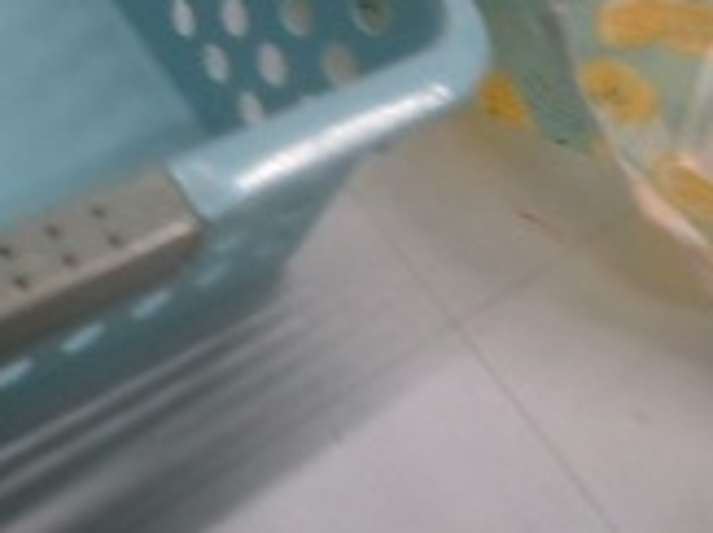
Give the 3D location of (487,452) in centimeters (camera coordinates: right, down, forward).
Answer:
(2.8, 4.0, 21.6)

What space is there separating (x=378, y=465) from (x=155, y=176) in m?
0.10

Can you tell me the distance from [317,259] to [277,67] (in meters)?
0.05

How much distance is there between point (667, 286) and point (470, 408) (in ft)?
0.23

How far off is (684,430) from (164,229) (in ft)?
0.52

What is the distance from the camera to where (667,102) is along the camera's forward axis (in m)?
0.28

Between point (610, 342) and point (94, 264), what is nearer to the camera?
point (94, 264)

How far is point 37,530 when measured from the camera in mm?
176

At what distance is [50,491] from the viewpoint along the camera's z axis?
0.18 metres

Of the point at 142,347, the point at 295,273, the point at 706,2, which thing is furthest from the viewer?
the point at 706,2

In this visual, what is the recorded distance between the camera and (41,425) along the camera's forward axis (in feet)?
0.61

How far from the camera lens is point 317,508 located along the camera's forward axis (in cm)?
19.7

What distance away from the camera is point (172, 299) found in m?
0.19

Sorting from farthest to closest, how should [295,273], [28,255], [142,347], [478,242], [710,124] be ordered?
[710,124] → [478,242] → [295,273] → [142,347] → [28,255]

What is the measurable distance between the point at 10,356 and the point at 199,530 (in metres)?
0.08

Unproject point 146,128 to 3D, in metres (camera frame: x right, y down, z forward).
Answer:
(-0.051, -0.033, 0.222)

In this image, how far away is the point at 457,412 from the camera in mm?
218

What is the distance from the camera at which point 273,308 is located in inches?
8.47

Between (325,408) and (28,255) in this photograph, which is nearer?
(28,255)

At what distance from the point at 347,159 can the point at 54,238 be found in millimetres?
46

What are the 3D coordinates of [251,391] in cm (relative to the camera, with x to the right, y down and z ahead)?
(-2.3, 2.6, 20.4)

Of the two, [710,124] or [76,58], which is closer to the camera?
[76,58]

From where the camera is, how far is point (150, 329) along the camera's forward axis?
0.20 meters
